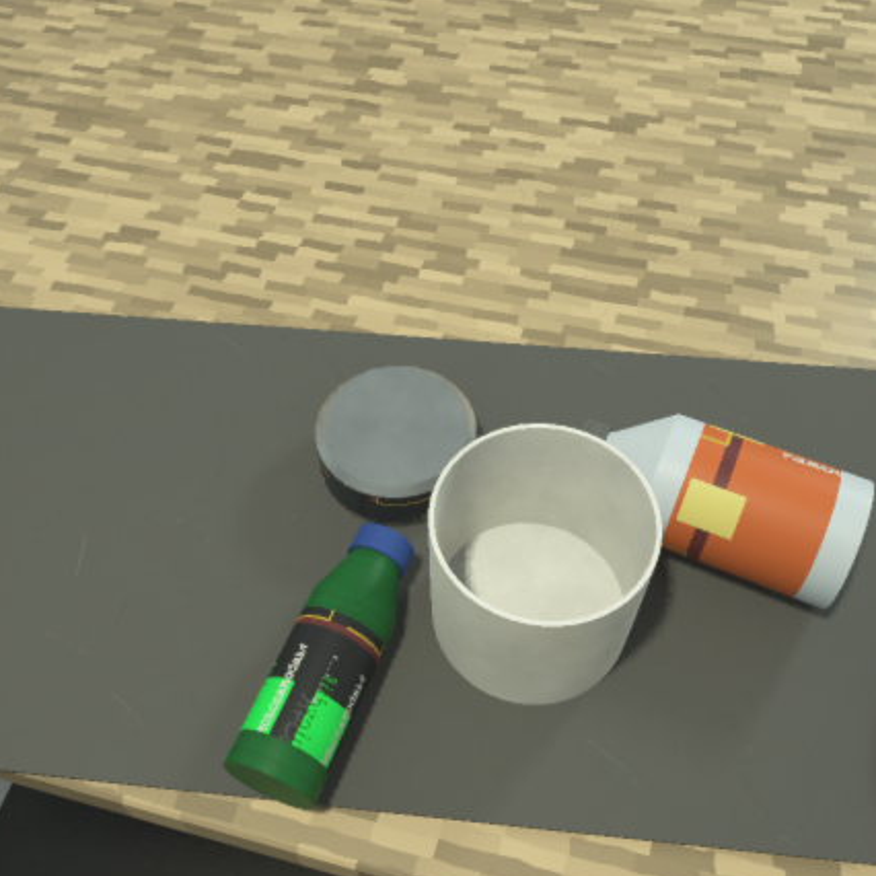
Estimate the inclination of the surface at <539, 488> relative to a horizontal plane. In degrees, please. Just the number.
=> 89
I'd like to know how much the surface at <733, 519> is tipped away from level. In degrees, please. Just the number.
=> 47
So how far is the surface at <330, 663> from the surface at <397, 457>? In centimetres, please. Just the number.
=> 11.6
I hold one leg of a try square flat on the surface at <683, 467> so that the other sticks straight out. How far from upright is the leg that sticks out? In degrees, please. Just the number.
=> 21
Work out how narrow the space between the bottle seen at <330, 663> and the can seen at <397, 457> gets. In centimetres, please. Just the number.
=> 1.7
